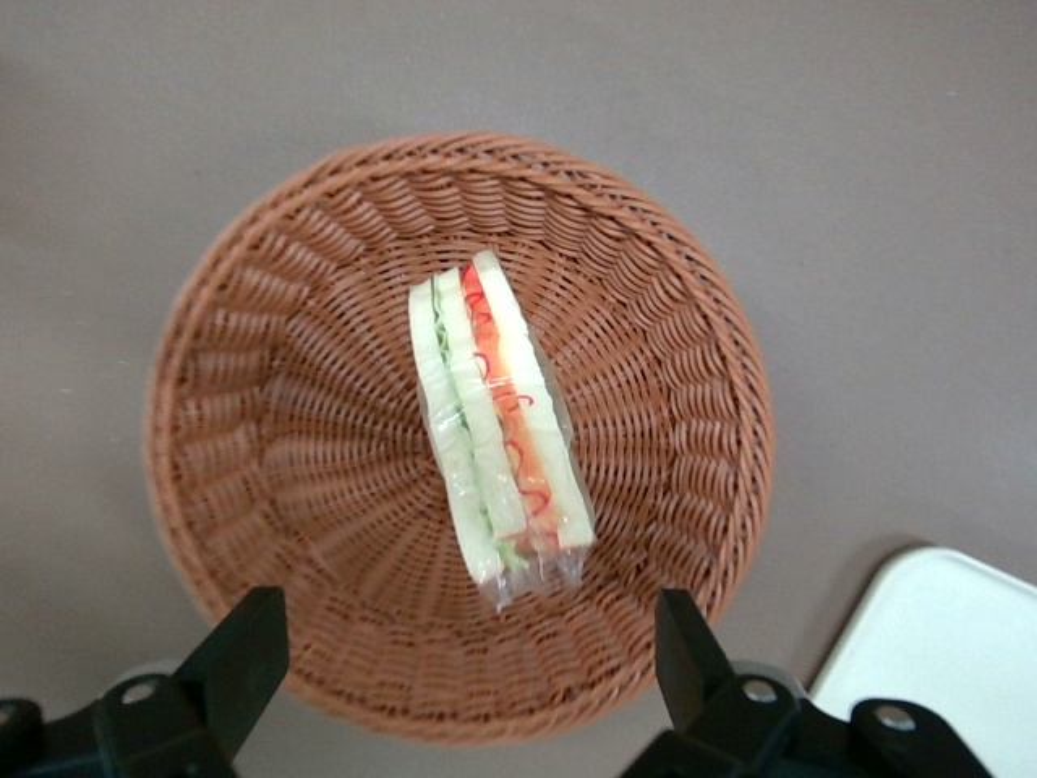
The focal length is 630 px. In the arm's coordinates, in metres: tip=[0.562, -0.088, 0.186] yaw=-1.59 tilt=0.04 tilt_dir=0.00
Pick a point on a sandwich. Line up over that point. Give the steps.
Sandwich: at (495, 430)
Going straight down, the gripper lands at: (488, 523)
Gap right in the picture ≈ 0.002 m
Gap up in the picture ≈ 0.030 m
Picture right, in the arm's axes = (cos(yaw), sin(yaw)) = (cos(-1.59), sin(-1.59)) = (-0.019, -1.000)
Picture up, in the arm's axes = (-sin(yaw), cos(yaw)) = (1.000, -0.019)
Move = gap right * picture right + gap up * picture up = 0.002 * (-0.019, -1.000) + 0.030 * (1.000, -0.019) = (0.030, -0.003) m
Goal = tip + move = (0.562, -0.088) + (0.030, -0.003) = (0.592, -0.091) m
Length of the move = sqrt(0.030^2 + (-0.003)^2) = 0.030 m
Lined up already (within 0.02 m)? 0.030 >= 0.02, so no
